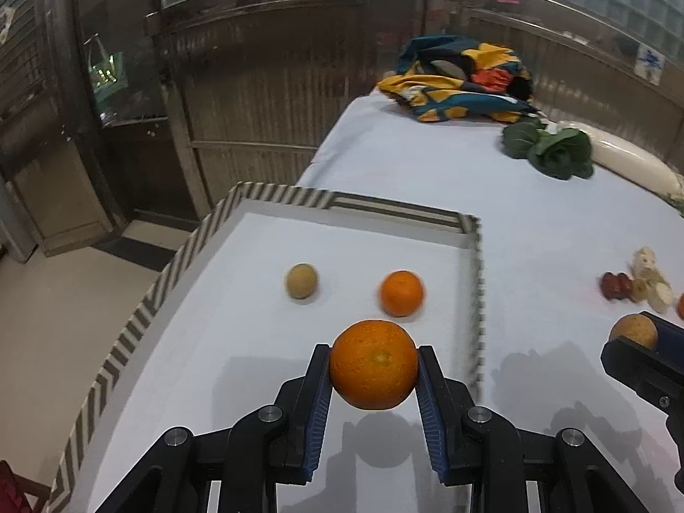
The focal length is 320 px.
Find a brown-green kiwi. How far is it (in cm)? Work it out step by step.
Location: (302, 280)
Edges: (301, 263), (301, 300)
Size in pixels = 300 − 263 = 37 px
Real size ≈ 2.7 cm
Distance from the camera = focal length × real size ÷ size in pixels = 320 × 2.7 ÷ 37 = 23.4 cm
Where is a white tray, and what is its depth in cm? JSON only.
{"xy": [150, 302], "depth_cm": 18.8}
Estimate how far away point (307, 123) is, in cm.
78.3
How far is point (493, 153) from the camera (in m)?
0.416
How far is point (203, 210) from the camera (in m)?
1.147
